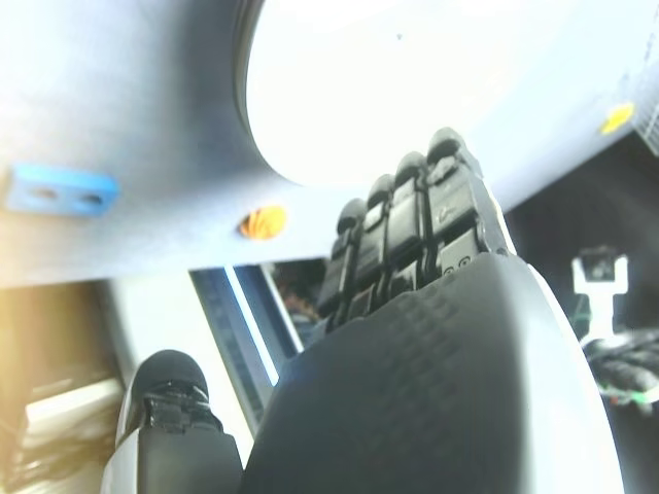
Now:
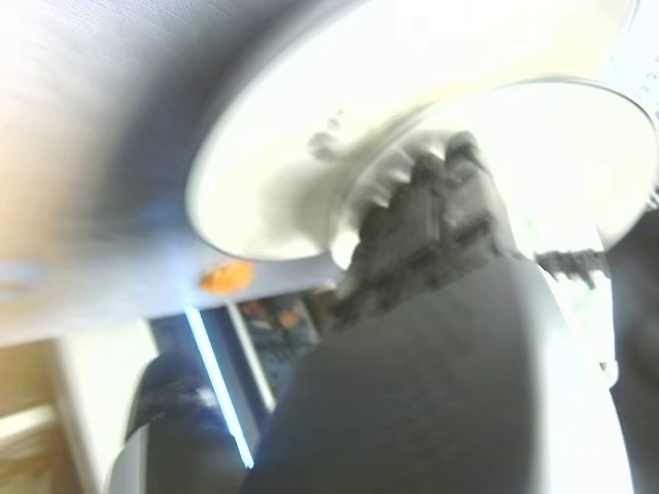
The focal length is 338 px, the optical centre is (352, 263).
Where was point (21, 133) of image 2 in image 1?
[108, 35]
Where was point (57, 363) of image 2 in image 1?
[121, 335]
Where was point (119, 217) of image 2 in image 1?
[175, 134]
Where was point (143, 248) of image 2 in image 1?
[194, 175]
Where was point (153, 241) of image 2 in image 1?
[202, 167]
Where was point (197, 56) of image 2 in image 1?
out of view
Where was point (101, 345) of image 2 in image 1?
[158, 317]
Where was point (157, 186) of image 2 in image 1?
[203, 102]
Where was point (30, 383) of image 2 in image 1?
[98, 359]
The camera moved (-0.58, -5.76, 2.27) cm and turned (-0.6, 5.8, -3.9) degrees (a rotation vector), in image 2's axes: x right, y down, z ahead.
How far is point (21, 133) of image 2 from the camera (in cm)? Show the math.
Same point in image 1: (108, 35)
Lens distortion: too large to triangulate
Estimated depth ≈ 9.1 cm
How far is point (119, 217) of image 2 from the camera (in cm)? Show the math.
Same point in image 1: (175, 134)
Lens distortion: small
Without the rotation = (175, 134) rotated by (0.6, -5.8, 3.9) degrees = (138, 108)
Parallax in y = 108 − 217 = -109 px
Pixels from centre = 108 − 263 = -155 px
Depth = (focal length × move down − pixels from centre × move ahead) / parallax = (338 × (-5.76) − (-155) × 2.27) / (-109) = (-1946.88 − (-351.85)) / (-109) = -1595.03 / (-109) = 14.6 cm
